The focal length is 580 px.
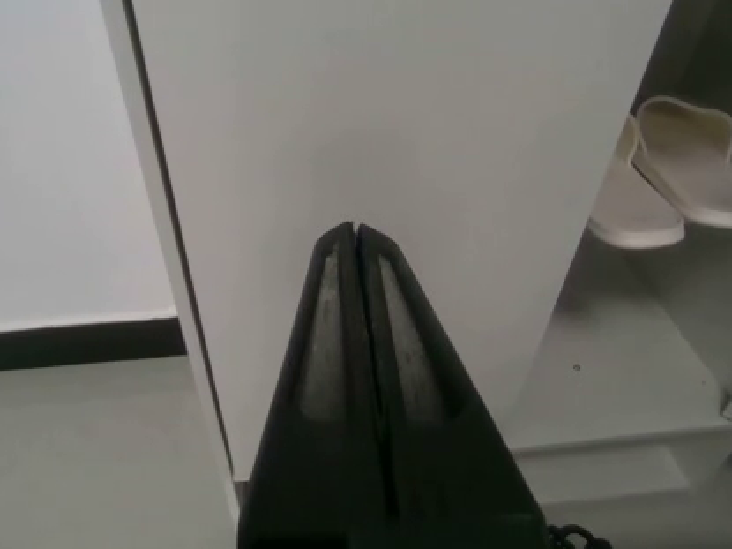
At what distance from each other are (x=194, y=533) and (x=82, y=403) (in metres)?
0.245

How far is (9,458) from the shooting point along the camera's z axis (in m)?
0.692

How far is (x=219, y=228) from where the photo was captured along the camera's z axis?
0.319 m

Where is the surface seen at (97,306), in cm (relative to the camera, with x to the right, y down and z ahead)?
(-35.2, 4.1, 73.3)

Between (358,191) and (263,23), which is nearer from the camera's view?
(263,23)

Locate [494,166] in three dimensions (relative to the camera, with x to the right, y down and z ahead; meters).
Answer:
(0.071, -0.060, 0.333)

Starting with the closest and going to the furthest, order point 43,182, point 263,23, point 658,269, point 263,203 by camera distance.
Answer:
point 263,23 < point 263,203 < point 43,182 < point 658,269

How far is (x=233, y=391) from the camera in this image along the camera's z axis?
420mm

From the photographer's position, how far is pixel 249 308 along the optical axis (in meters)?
0.365

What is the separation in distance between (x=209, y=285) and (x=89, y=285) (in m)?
0.444

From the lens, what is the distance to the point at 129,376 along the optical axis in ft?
2.564

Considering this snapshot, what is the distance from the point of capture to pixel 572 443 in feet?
1.953

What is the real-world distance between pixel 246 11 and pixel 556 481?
0.647 m

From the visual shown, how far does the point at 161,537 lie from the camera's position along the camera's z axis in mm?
642

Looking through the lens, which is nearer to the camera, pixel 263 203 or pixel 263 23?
pixel 263 23

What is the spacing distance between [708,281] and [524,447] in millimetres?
270

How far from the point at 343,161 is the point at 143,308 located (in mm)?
532

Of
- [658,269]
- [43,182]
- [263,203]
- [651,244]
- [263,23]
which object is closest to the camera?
[263,23]

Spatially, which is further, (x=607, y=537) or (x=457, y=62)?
(x=607, y=537)

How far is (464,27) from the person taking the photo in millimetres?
273

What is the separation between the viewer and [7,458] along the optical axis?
0.692 metres

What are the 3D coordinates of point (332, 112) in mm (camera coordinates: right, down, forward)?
(-17, -80, 287)

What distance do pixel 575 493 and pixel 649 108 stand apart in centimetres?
43.4
